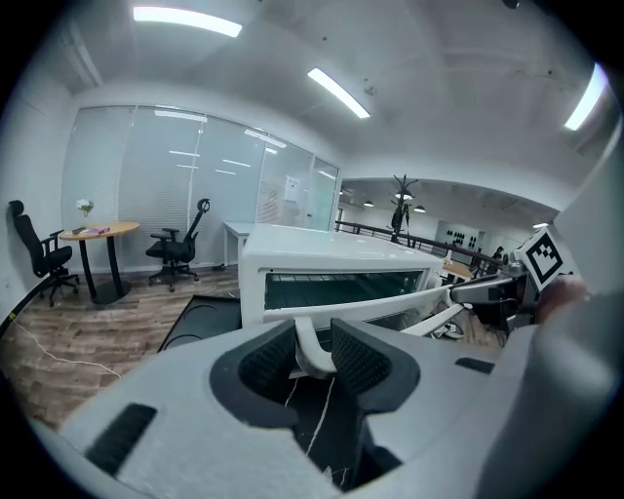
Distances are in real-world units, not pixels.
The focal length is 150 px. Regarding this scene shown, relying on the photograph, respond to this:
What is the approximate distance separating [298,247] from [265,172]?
107.13 inches

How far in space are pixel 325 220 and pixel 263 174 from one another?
1949mm

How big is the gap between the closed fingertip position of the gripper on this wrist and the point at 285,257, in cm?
7.3

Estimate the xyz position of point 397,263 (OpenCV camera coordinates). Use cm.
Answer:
(14.1, 2.6, 22.1)

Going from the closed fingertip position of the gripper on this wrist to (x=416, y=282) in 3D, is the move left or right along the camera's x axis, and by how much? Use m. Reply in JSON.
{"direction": "right", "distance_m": 0.227}

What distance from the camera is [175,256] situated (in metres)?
1.45

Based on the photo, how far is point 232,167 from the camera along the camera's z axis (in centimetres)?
201.7

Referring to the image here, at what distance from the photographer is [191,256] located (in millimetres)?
1593

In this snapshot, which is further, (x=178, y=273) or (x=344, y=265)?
(x=178, y=273)

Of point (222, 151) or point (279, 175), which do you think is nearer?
point (222, 151)

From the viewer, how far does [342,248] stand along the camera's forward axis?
229mm

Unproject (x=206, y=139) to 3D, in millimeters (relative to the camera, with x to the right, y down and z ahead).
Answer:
(-1558, -1610, 1613)

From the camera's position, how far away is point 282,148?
2.47 meters

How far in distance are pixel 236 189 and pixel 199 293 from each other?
167.2cm

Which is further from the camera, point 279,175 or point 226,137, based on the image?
point 279,175

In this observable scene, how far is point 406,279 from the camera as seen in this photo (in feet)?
1.01

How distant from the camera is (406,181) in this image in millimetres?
2717

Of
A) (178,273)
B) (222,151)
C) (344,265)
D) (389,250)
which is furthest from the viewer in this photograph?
(222,151)

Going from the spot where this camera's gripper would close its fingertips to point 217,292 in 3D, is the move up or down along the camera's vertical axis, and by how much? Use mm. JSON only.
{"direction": "down", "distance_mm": 491}

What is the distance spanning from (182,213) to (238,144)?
1.39m

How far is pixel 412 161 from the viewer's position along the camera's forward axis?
2.39m

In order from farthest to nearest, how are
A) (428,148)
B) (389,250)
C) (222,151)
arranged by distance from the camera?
(428,148) > (222,151) > (389,250)

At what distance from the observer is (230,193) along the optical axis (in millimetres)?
2130

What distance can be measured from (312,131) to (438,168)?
2686mm

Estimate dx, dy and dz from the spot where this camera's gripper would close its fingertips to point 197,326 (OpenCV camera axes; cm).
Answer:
(-24.7, 11.4, 13.2)

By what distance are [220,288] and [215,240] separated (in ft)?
3.06

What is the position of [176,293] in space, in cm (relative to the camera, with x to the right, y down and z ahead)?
(-154.8, 53.4, 130.8)
